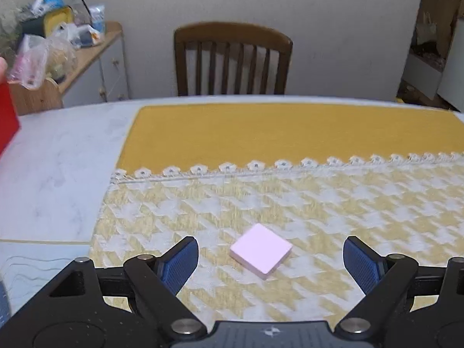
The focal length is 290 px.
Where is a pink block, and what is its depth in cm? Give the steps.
Location: (261, 251)
Edge pixels: (241, 235), (279, 264)
Apparent size = √((279 − 241)² + (264 − 235)²) = 48 px
Actual size ≈ 4.4 cm
Distance from the camera = focal length × actual size / apparent size = 290 × 4.4 / 48 = 26.6 cm
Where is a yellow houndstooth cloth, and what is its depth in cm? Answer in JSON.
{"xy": [351, 201], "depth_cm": 32.6}
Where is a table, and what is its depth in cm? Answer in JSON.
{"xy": [54, 162], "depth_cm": 32.6}
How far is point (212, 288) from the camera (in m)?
0.227
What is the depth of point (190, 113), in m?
0.443
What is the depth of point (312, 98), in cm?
52.5
